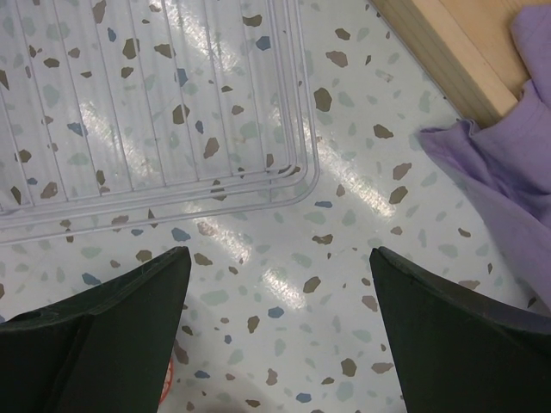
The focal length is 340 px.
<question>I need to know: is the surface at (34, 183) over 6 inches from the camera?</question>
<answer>yep</answer>
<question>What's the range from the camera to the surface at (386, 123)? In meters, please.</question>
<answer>It's 0.309 meters away.</answer>
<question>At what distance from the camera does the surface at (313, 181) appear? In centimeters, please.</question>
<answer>Maybe 31.8 centimeters.</answer>
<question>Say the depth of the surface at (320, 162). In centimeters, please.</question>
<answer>Maybe 31.5 centimeters.</answer>
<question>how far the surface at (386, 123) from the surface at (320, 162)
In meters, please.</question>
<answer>~0.069 meters</answer>
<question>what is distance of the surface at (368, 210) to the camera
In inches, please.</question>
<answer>Its depth is about 12.7 inches.</answer>
